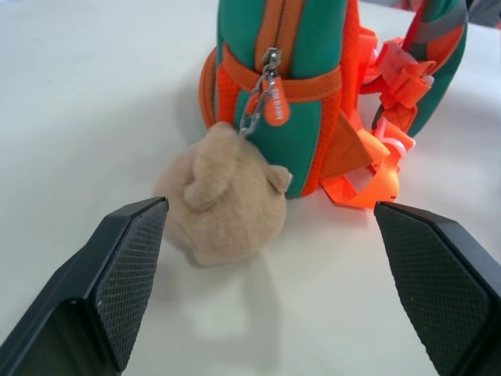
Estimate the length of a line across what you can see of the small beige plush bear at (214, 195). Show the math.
Real span ≈ 6.8 cm
Opposite edges: (172, 162), (270, 239)
Span in pixels = √((270 − 172)² + (239 − 162)²) = 125 px
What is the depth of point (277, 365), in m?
0.153
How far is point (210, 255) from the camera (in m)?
0.161
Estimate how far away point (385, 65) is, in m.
0.226
